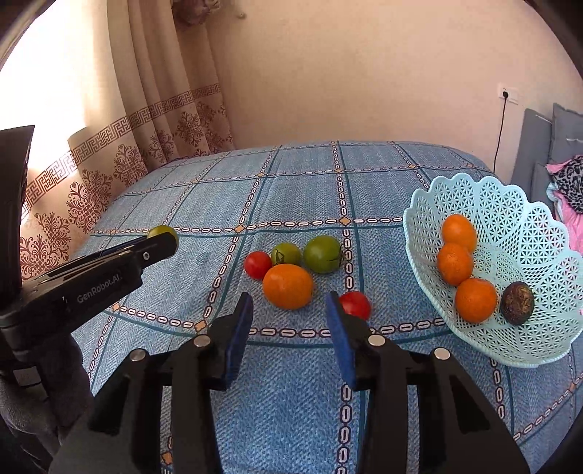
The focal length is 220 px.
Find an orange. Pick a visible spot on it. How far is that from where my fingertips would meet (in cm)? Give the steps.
Where the fingertips would meet: at (291, 302), depth ≈ 12.9 cm
Orange: at (288, 285), depth ≈ 16.7 cm
Forward = object depth - fingertip depth = 16.7 - 12.9 = 3.8 cm
Right of the fingertips ≈ -0.2 cm
Down from the fingertips ≈ -0.3 cm
Total distance = √(forward² + right² + down²) = √(3.8² + (-0.2)² + (-0.3)²) = 3.8 cm
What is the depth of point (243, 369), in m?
0.150
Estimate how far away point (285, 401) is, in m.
0.127
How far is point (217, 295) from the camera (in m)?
0.202
